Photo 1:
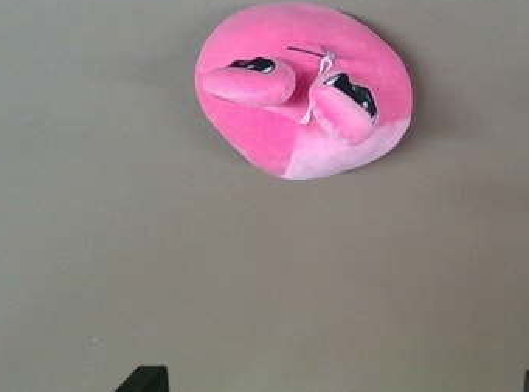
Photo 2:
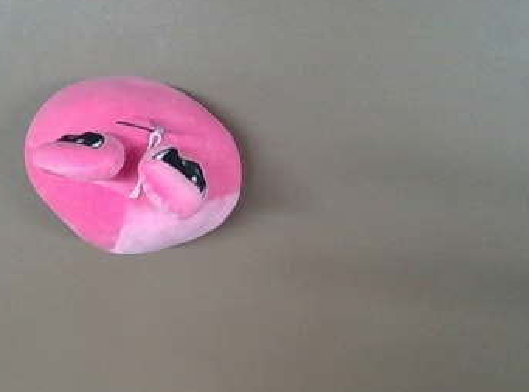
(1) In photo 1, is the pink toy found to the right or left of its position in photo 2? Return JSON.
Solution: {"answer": "right"}
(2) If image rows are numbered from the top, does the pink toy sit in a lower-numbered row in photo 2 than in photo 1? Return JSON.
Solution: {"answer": "no"}
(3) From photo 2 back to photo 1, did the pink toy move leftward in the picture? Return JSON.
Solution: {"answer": "no"}
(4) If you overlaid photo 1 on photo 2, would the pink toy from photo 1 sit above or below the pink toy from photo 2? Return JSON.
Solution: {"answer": "above"}
